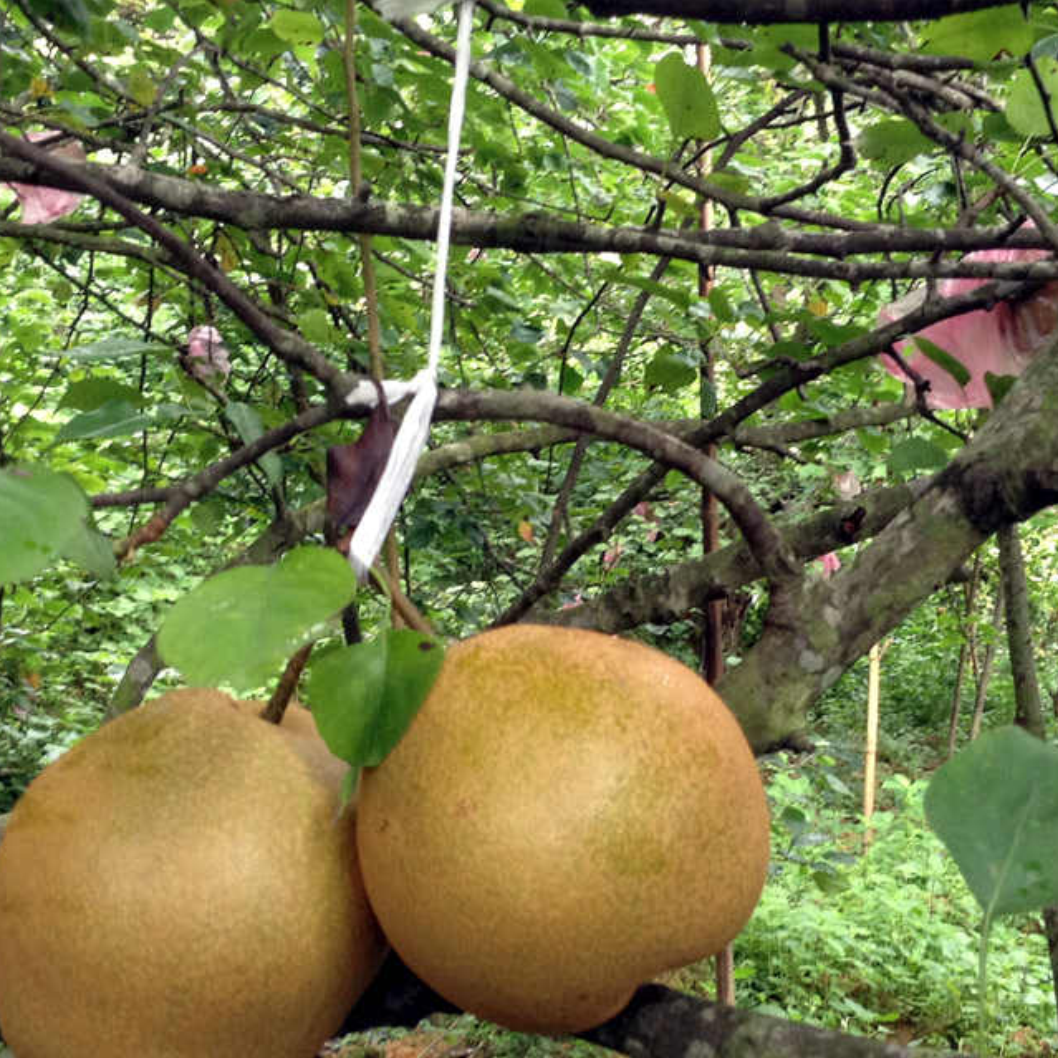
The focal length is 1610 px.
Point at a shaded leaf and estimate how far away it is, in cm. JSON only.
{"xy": [254, 618], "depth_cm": 34.5}
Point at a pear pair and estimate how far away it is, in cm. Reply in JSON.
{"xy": [436, 850], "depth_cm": 38.8}
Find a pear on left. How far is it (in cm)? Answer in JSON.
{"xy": [177, 909], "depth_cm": 39.9}
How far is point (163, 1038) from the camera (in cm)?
40.6
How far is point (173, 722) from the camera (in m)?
0.430
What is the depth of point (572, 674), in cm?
40.6
